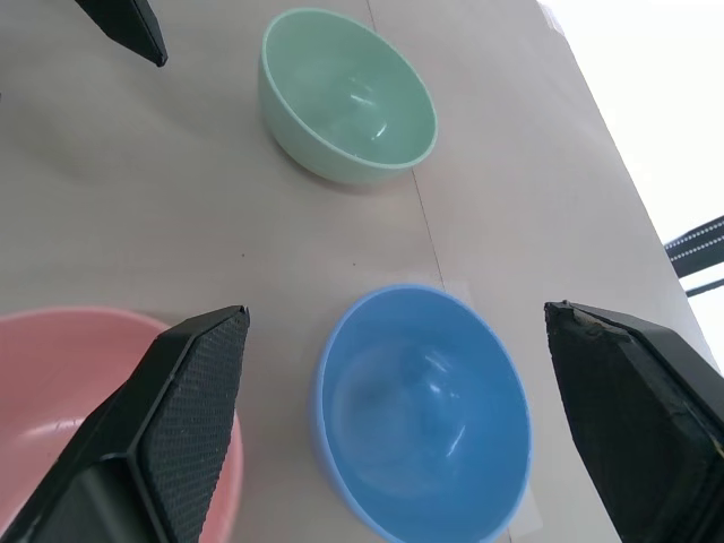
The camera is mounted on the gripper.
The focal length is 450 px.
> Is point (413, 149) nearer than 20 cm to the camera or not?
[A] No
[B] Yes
A
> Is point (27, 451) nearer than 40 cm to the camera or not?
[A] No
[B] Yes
B
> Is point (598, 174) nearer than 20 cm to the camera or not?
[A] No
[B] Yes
A
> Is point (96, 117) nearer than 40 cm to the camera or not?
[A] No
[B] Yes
B
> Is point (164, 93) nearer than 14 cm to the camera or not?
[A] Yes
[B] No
B
